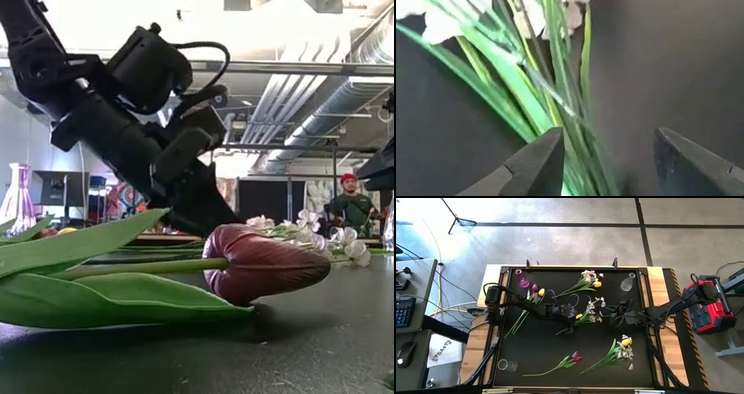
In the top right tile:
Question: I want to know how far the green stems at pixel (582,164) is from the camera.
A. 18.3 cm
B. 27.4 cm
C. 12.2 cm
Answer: C

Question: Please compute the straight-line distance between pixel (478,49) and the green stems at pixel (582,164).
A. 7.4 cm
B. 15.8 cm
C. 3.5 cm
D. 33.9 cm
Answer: A

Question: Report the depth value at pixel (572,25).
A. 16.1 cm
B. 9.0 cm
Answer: A

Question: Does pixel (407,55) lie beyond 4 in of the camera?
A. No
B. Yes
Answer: B

